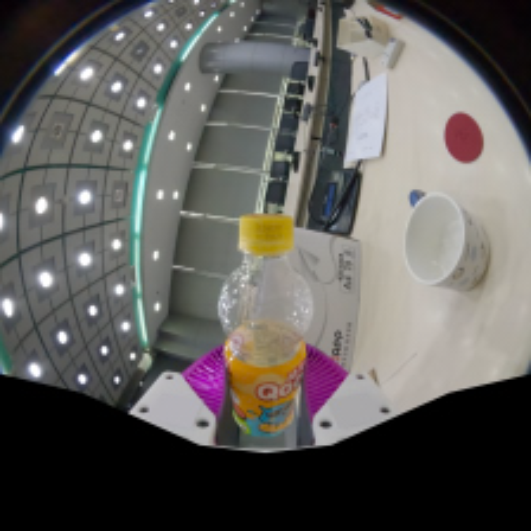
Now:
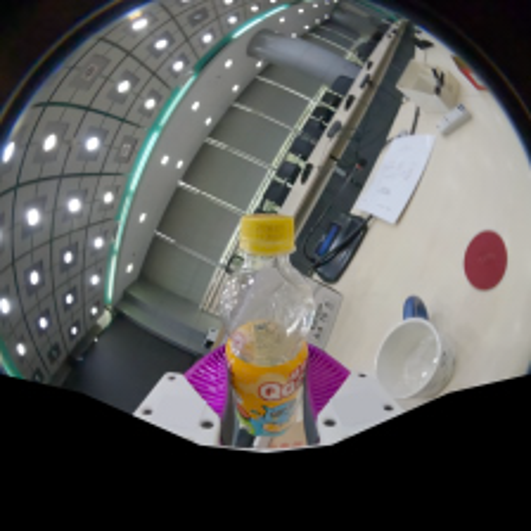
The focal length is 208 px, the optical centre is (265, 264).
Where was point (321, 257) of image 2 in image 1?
[328, 216]
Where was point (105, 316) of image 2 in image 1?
[145, 359]
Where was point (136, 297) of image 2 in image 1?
[171, 333]
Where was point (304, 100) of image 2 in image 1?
[272, 98]
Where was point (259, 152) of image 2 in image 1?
[247, 161]
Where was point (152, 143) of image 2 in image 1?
[143, 182]
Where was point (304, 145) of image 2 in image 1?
[287, 140]
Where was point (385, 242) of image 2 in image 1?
[379, 176]
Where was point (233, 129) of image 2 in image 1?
[215, 147]
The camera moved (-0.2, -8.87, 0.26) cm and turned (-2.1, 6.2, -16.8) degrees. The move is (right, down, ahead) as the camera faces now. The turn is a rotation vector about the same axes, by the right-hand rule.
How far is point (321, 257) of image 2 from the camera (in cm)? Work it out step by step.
Match in image 1: (328, 216)
Lens distortion: small
Without the rotation = (328, 216) rotated by (2.1, -6.2, 16.8) degrees = (317, 226)
Disparity in y = 226 − 257 = -31 px
Pixels from centre = 226 − 264 = -38 px
Depth = (focal length × move down − pixels from centre × move ahead) / disparity = (208 × (-8.87) − (-38) × 0.26) / (-31) = (-1844.96 − (-9.88)) / (-31) = -1835.08 / (-31) = 59.2 cm
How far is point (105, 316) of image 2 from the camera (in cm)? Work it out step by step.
Match in image 1: (145, 359)
Lens distortion: too large to triangulate
Estimated depth ≈ 342.0 cm
